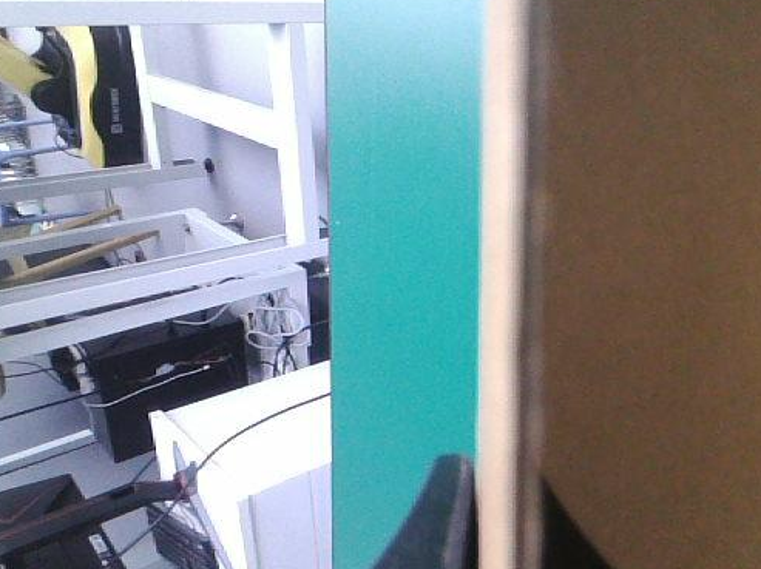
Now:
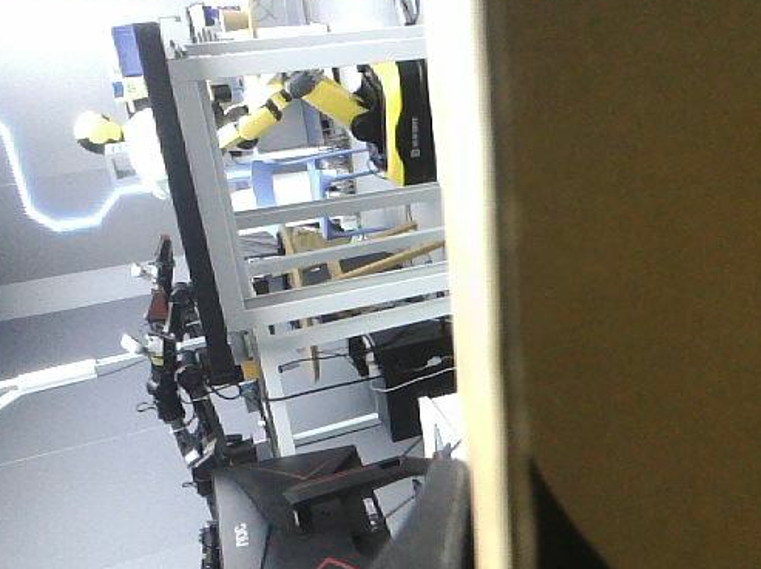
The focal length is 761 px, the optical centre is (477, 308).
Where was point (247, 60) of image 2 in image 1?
out of view
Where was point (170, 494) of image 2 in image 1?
out of view
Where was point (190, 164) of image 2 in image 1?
out of view
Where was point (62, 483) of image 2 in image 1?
out of view
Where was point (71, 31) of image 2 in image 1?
out of view
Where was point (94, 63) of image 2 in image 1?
out of view
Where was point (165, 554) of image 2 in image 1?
out of view
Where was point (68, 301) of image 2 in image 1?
out of view
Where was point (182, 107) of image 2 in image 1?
out of view
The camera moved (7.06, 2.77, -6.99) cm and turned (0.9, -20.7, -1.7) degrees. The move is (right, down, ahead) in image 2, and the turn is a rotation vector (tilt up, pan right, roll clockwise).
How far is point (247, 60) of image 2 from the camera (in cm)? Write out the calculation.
Match in image 1: out of view, so can't triangulate
Depth by eye ≈ 111.6 cm
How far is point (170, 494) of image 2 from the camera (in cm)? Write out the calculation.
Match in image 1: out of view, so can't triangulate
Depth by eye ≈ 276.9 cm
